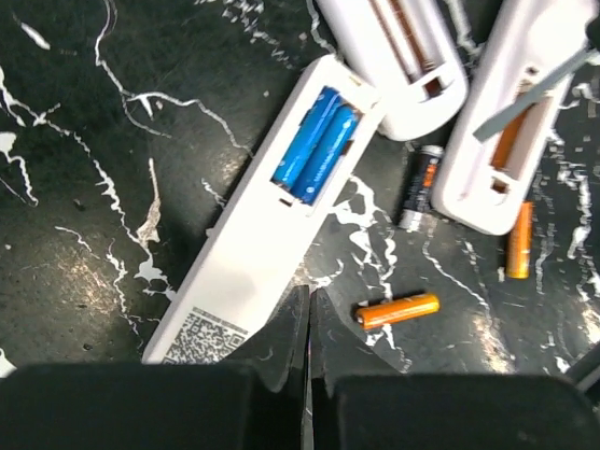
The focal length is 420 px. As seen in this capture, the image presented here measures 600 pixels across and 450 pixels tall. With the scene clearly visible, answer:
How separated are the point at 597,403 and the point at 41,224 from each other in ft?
1.14

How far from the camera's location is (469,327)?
0.23 m

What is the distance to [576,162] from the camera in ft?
0.80

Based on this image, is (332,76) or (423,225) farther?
(423,225)

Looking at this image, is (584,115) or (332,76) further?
(584,115)

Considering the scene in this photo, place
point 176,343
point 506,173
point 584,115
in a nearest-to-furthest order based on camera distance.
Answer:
point 176,343
point 506,173
point 584,115

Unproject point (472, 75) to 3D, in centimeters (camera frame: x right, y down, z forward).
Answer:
(8.8, -7.6, 21.2)

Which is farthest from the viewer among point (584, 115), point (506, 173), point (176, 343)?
point (584, 115)

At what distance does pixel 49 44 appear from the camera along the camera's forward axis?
0.16 m

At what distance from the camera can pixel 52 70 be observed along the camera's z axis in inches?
6.23

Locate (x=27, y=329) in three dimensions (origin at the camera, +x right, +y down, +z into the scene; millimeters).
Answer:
(-107, 41, 166)

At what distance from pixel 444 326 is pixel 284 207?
121 mm

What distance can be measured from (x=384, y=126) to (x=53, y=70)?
0.13 meters

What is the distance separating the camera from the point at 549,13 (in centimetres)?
19.8

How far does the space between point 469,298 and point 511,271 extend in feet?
0.09

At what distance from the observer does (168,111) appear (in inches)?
6.77

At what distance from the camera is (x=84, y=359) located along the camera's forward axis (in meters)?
0.17

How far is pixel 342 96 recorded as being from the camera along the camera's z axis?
0.570ft

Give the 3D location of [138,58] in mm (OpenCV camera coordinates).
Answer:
(-62, -64, 166)

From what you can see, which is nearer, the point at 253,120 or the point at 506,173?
the point at 253,120

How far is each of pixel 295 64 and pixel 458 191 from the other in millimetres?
95

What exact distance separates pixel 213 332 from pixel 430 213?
0.12m

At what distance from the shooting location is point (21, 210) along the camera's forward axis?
16.0 cm
